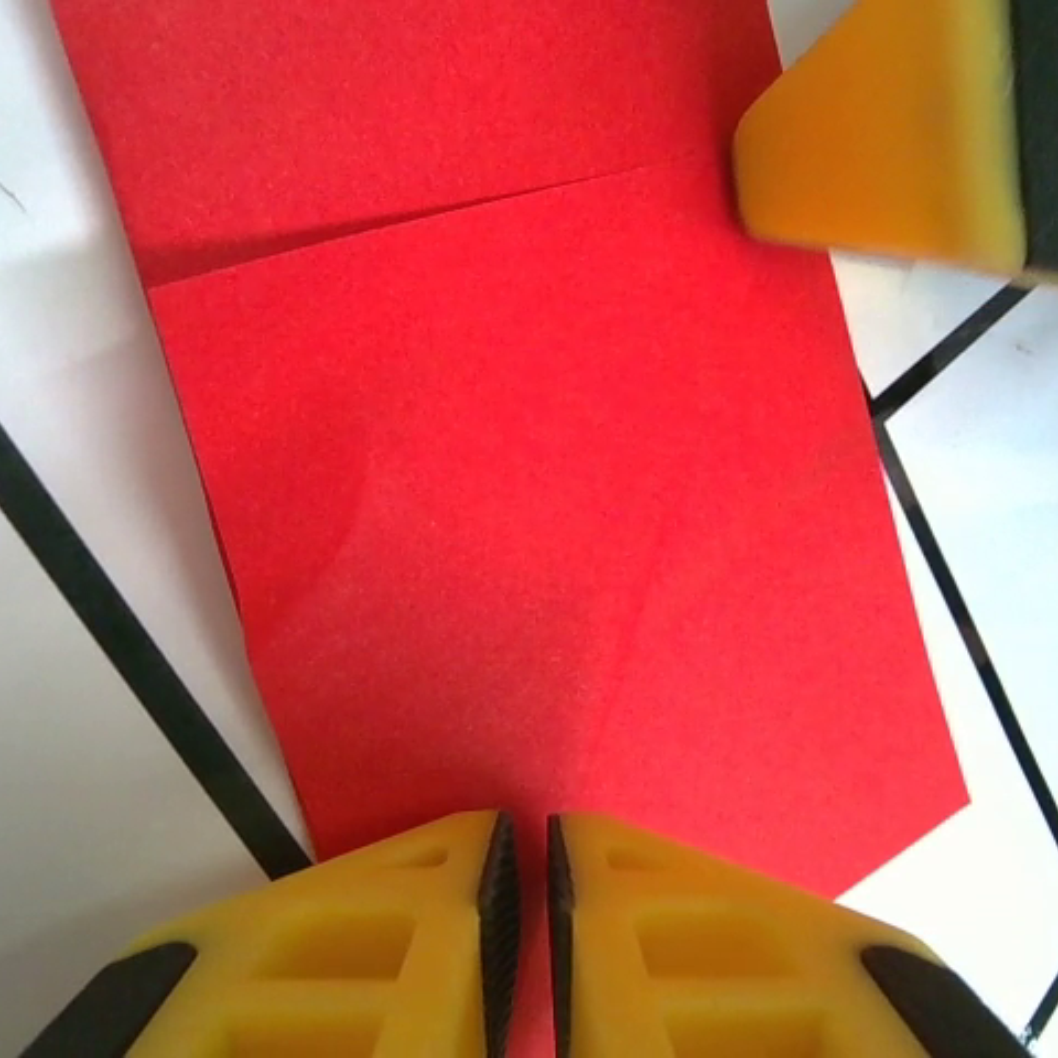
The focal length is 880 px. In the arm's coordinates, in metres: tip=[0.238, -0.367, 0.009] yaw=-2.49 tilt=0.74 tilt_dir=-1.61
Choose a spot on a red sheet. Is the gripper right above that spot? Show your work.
Red sheet: at (534, 446)
Going straight down, the gripper lands at: (521, 849)
Gap right in the image ~ 0.003 m
Gap up in the image ~ 0.045 m
Image right, in the arm's axes = (cos(yaw), sin(yaw)) = (cos(-2.49), sin(-2.49)) = (-0.795, -0.606)
Image up, in the arm's axes = (-sin(yaw), cos(yaw)) = (0.606, -0.795)
Move = gap right * image right + gap up * image up = 0.003 * (-0.795, -0.606) + 0.045 * (0.606, -0.795) = (0.025, -0.038) m
New position = tip + move = (0.238, -0.367) + (0.025, -0.038) = (0.263, -0.405) m
Distance to move = sqrt(0.025**2 + (-0.038)**2) = 0.045 m
Lined up (within 0.02 m)? 0.045 >= 0.02, so no
